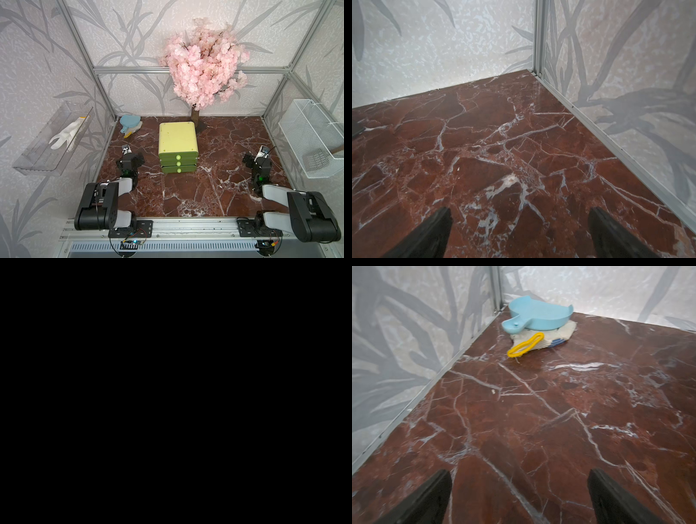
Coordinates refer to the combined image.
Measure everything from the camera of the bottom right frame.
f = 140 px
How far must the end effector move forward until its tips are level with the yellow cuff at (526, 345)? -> 199mm
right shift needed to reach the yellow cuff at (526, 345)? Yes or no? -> Yes
